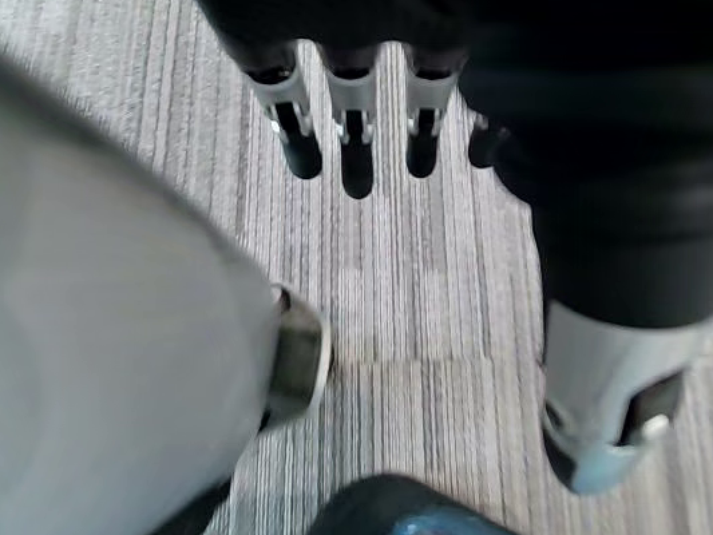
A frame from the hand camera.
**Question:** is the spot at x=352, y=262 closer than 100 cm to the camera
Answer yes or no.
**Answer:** yes

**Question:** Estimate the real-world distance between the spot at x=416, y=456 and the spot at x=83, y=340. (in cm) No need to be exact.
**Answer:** approx. 39 cm

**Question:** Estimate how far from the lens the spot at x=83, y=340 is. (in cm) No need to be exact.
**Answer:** approx. 11 cm

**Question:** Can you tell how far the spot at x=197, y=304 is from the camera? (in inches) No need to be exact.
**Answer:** approx. 6 in

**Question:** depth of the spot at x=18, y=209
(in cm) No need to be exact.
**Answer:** approx. 10 cm

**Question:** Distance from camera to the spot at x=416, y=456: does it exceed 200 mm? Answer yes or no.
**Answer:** yes

